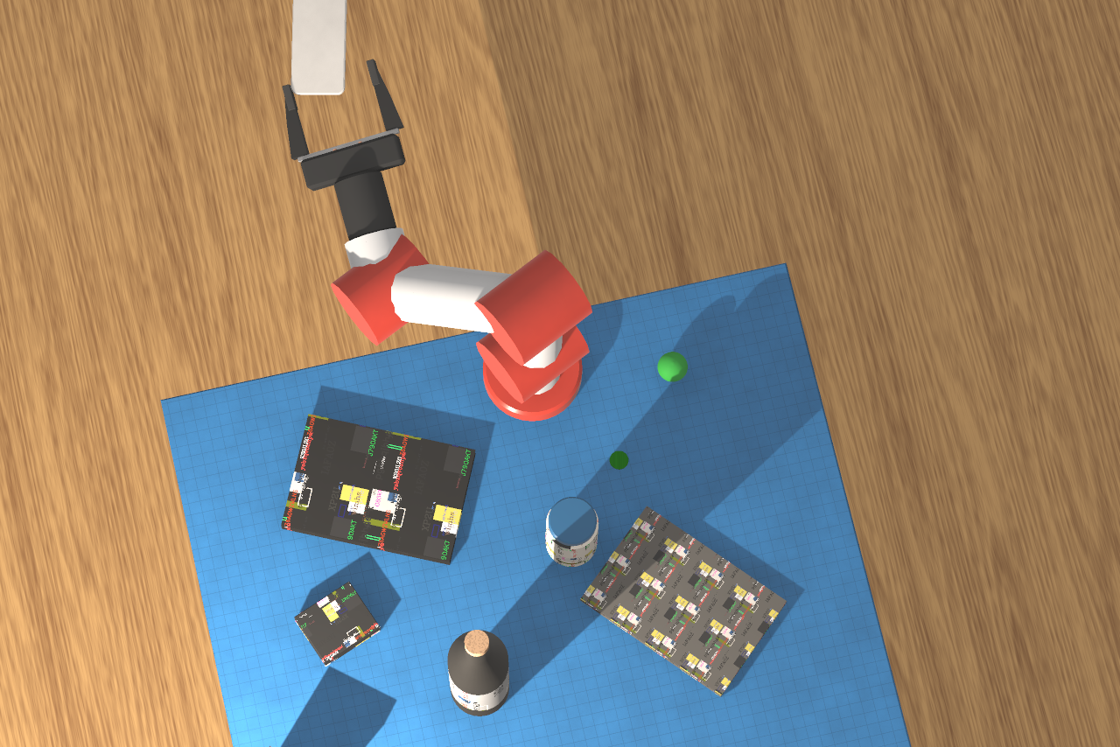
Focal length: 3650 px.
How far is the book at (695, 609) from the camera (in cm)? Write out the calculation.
Physical span: about 22.0 cm
Opposite edges: (614, 553), (753, 649)
Span in the image = sqrt((753 - 614)^2 + (649 - 553)^2) = 169 px
Depth = focal length * physical span / span in the image = 3650 * 22.0 / 169 = 475.1 cm
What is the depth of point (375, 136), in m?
4.64
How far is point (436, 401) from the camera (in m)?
4.81
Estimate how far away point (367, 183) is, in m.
4.62
